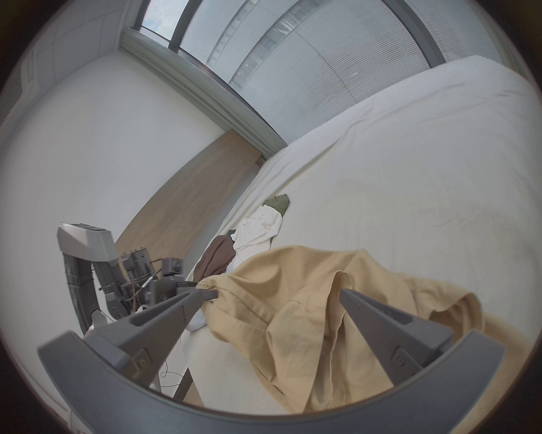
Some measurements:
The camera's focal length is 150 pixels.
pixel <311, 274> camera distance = 19 centimetres
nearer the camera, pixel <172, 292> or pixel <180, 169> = Pixel <172, 292>
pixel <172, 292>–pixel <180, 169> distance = 98 centimetres
